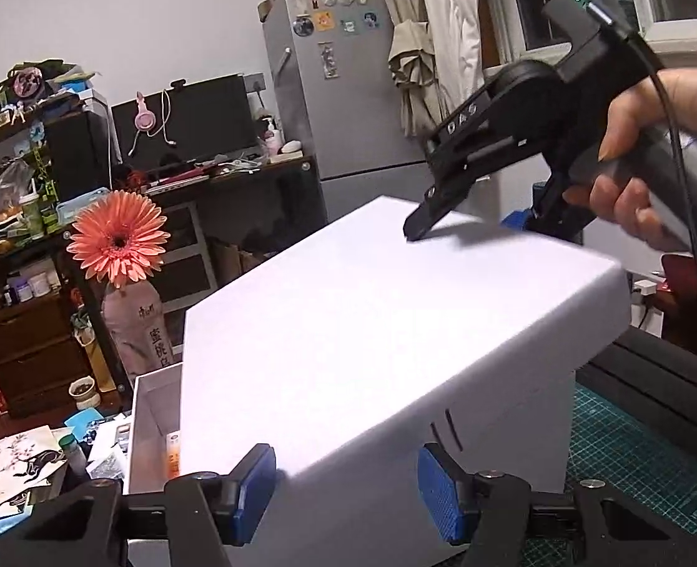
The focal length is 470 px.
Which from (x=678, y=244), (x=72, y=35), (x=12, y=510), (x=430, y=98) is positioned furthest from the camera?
(x=72, y=35)

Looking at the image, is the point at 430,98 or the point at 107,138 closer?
the point at 430,98

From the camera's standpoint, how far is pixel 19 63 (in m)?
1.601

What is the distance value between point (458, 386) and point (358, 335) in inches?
2.58

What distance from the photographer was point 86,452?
46.8cm

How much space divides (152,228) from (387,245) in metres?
0.249

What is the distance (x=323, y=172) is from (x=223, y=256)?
1.798 feet

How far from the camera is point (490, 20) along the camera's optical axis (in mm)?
1461

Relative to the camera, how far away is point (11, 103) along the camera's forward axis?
5.145 ft

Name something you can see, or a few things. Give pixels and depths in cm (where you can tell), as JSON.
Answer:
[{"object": "green cutting mat", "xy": [654, 471], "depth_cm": 29.4}, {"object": "white box lid", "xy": [385, 321], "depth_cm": 21.5}, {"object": "open white box", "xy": [156, 422]}, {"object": "bottle", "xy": [137, 327], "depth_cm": 42.8}]

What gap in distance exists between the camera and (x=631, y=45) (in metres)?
0.164

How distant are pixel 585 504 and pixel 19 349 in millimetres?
2100

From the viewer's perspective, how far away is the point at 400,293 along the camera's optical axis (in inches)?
9.12

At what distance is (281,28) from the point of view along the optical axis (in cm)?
163.4

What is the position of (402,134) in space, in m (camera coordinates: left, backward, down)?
(-0.206, -1.726, -0.580)

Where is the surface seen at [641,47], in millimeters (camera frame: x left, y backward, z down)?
(-135, -166, -116)

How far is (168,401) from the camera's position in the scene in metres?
0.391

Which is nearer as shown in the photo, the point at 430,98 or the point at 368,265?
the point at 368,265
